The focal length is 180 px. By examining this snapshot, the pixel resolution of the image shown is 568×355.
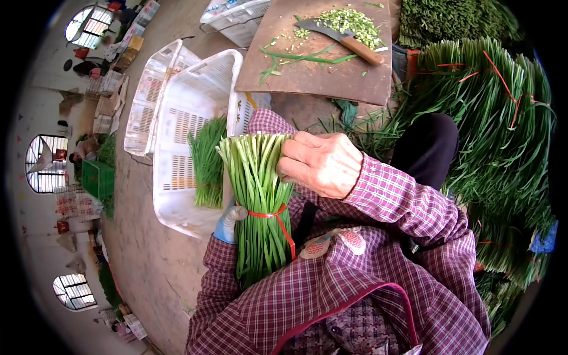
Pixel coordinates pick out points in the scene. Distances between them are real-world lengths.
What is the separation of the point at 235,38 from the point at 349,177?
3.374 feet

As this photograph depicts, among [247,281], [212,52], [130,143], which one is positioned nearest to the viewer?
[247,281]

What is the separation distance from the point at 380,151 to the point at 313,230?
0.449 metres

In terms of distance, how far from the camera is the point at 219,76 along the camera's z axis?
0.678 metres

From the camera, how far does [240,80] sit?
1.576ft

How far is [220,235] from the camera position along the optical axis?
31.9 cm

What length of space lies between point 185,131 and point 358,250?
0.907 m

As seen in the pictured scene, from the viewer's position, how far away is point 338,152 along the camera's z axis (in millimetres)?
196

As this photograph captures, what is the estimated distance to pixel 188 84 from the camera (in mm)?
719

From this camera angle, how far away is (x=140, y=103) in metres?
0.894

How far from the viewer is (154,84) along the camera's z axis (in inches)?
36.35

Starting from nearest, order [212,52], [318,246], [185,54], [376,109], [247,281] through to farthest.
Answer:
1. [318,246]
2. [247,281]
3. [376,109]
4. [185,54]
5. [212,52]

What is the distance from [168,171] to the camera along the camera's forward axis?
2.390 feet

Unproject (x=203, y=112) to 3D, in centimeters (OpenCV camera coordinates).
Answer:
(-46.2, -34.3, 90.1)

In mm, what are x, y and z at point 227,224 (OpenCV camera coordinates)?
(-104, 91, 305)

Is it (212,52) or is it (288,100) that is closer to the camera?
(288,100)

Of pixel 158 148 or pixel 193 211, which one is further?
pixel 193 211

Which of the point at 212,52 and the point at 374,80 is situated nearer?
the point at 374,80

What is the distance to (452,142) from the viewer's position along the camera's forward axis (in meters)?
0.252

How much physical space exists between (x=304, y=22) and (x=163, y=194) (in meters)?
0.861

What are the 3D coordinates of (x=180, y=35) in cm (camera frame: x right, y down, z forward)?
(-109.6, -143.4, 123.1)

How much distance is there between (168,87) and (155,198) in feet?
1.710

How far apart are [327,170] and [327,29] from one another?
417 mm
